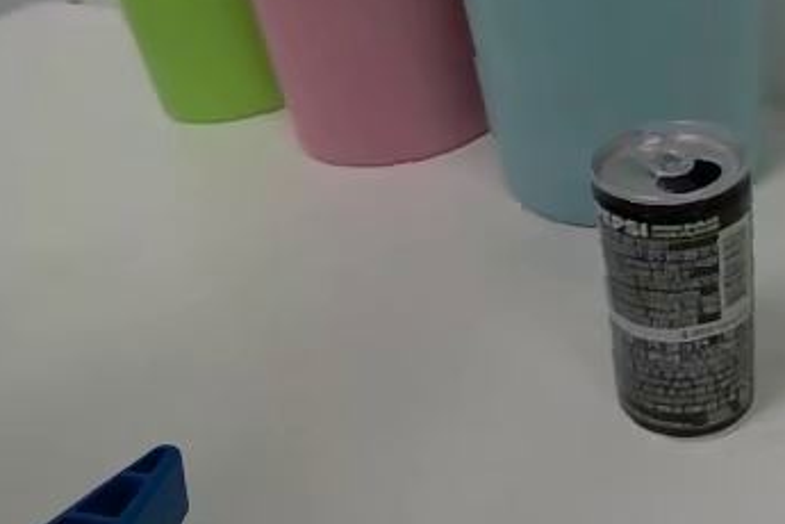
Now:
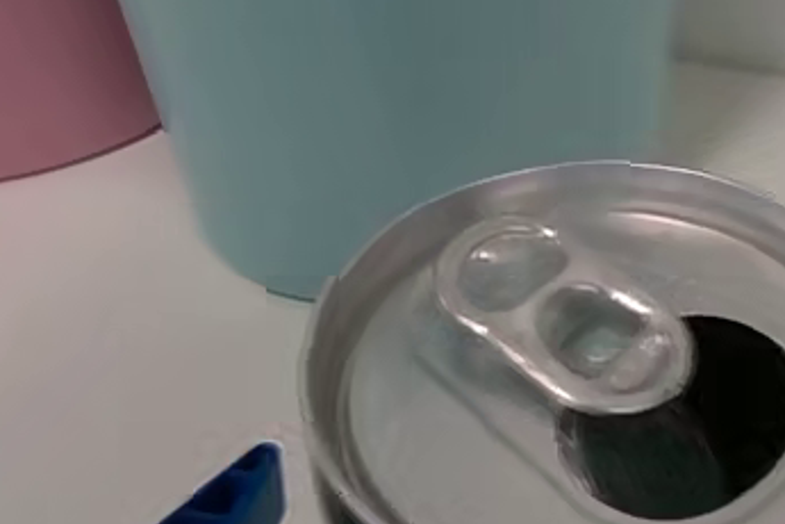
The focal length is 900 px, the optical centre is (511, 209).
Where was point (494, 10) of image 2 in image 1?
[660, 76]
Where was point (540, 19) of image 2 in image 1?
[682, 80]
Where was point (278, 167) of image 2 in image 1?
[557, 148]
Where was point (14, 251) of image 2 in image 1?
[413, 196]
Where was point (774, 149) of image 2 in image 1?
out of view
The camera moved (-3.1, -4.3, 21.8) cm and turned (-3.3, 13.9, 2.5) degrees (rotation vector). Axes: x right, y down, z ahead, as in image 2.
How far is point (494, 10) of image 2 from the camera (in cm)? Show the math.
Same point in image 1: (660, 76)
Lens distortion: small
Corrected for the turn = (660, 76) rotated by (3.3, -13.9, -2.5) degrees = (433, 22)
Shift in x = 433 - 494 = -61 px
Pixels from centre = 433 - 511 = -78 px
Depth = (focal length * move right - pixels from centre * move ahead) / shift = (900 * (-3.1) - (-78) * 21.8) / (-61) = (-2790 - (-1700.4)) / (-61) = -1089.6 / (-61) = 17.9 cm
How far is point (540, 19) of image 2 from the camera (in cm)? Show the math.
Same point in image 1: (682, 80)
Lens distortion: small
Corrected for the turn = (682, 80) rotated by (3.3, -13.9, -2.5) degrees = (455, 26)
Shift in x = 455 - 540 = -85 px
Pixels from centre = 455 - 511 = -56 px
Depth = (focal length * move right - pixels from centre * move ahead) / shift = (900 * (-3.1) - (-56) * 21.8) / (-85) = (-2790 - (-1220.8)) / (-85) = -1569.2 / (-85) = 18.5 cm
